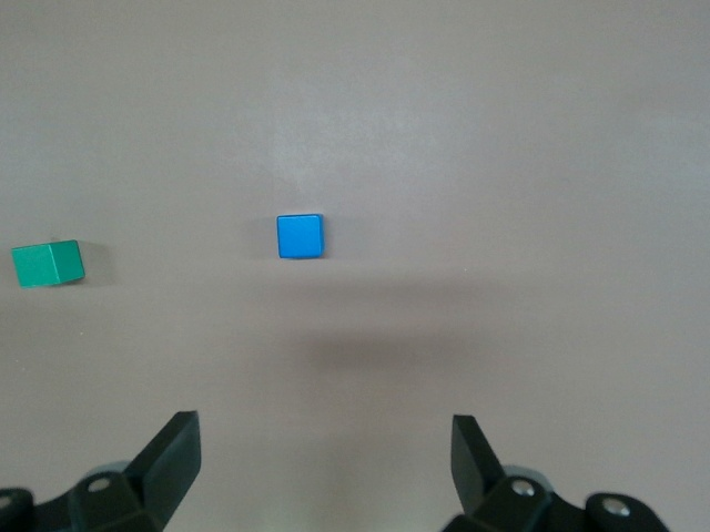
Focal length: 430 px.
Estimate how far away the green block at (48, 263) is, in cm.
52.9
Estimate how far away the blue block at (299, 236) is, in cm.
51.6
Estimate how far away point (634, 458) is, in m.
0.59
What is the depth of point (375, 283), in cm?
56.0
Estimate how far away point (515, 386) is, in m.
0.58
